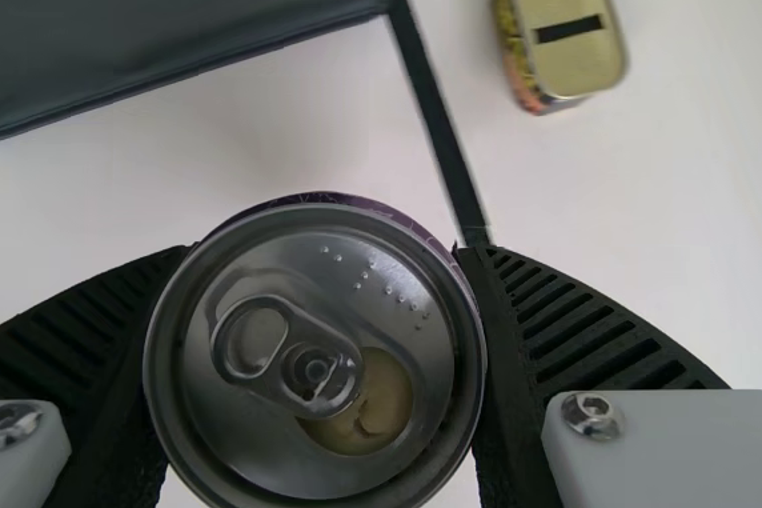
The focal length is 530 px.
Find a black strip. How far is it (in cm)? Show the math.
Pixel: (562, 31)
Edges: (537, 37), (601, 21)
Apparent size = √((601 − 537)² + (37 − 21)²) = 66 px
Physical size ≈ 3.9 cm
Distance = focal length × physical size / apparent size = 530 × 3.9 / 66 = 31.3 cm
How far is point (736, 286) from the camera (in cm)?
34.2
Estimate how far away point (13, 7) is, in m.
0.237
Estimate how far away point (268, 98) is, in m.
0.351
